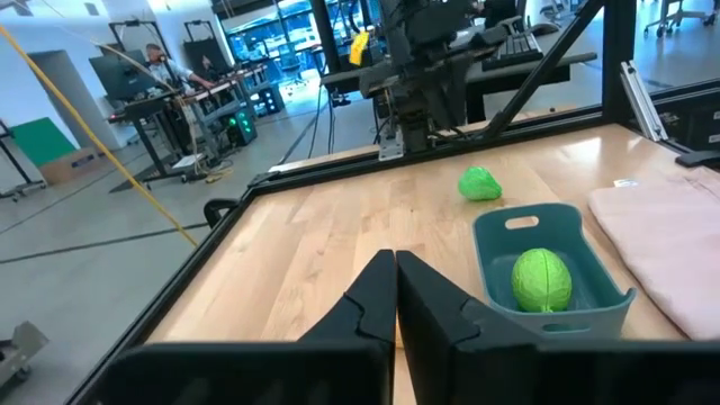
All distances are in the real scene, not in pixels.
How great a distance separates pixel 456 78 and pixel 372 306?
16.34 inches

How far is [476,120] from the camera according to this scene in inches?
42.89

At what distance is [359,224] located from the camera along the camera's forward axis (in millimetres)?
567

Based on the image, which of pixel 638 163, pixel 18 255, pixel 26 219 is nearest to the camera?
pixel 638 163

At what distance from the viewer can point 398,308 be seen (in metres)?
0.09

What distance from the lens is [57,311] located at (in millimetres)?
2280

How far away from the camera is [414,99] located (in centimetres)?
66.9

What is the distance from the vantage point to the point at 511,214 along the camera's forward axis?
1.273ft

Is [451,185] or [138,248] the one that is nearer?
[451,185]

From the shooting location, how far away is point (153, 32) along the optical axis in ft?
14.20

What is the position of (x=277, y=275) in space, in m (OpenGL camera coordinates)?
(-0.118, -0.095, -0.502)

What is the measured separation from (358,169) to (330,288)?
0.35m

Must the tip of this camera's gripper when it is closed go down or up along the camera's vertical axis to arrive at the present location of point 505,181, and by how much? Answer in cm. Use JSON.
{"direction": "up", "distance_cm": 5.7}

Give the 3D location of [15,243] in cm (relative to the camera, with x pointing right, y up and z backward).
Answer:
(-359.1, -38.7, -372.1)

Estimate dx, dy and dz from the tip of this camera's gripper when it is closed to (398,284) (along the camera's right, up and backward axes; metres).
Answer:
(-0.001, 0.000, 0.021)

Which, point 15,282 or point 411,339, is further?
point 15,282

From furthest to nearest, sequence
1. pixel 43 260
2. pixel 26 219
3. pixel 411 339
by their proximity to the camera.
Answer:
1. pixel 26 219
2. pixel 43 260
3. pixel 411 339

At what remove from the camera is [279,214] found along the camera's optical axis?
0.68 meters

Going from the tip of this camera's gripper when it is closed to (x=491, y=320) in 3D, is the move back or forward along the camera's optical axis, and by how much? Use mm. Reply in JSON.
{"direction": "back", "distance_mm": 44}

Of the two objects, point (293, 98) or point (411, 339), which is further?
point (293, 98)

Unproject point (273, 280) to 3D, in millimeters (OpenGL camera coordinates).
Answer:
(-120, -101, -491)

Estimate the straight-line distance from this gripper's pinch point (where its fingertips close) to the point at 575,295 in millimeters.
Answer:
297

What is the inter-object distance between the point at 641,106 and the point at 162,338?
0.79 m

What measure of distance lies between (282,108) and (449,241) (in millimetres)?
5182

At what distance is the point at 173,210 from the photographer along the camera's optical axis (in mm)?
3332

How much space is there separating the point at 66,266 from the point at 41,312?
67.4cm

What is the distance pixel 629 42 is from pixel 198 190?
12.099 feet
